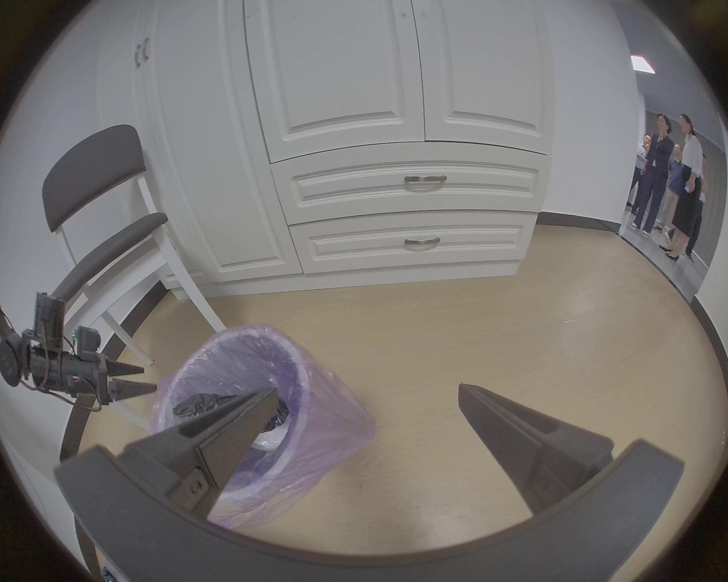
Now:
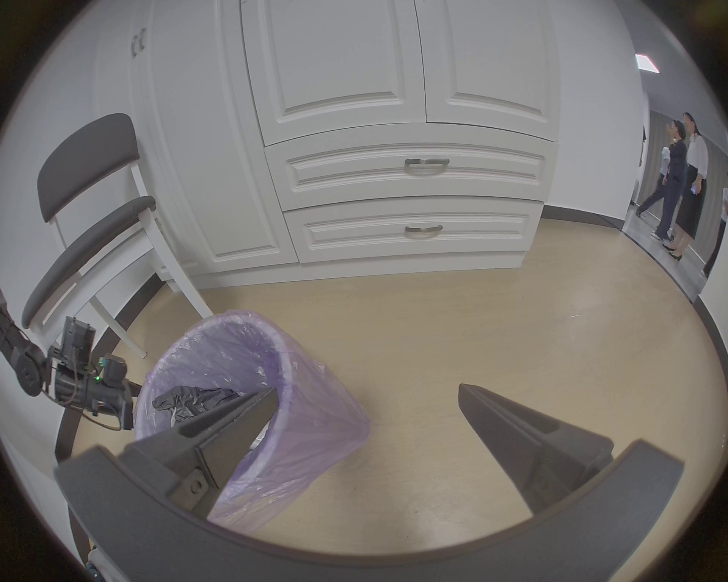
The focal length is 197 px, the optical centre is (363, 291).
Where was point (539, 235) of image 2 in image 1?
[534, 243]
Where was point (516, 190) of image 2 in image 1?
[511, 203]
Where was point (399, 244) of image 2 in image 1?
[399, 256]
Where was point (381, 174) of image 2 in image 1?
[382, 190]
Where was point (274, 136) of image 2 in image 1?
[280, 153]
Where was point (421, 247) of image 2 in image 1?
[419, 258]
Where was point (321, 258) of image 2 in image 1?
[324, 269]
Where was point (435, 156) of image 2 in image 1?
[433, 173]
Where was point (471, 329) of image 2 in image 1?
[468, 336]
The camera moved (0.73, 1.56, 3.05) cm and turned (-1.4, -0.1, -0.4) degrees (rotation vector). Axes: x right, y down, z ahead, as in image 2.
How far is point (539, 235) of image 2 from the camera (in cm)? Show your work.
Same point in image 1: (534, 243)
Lens distortion: too large to triangulate
Estimated depth ≈ 80.4 cm
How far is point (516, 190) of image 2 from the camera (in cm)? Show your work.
Same point in image 1: (511, 203)
Lens distortion: too large to triangulate
Estimated depth ≈ 43.0 cm
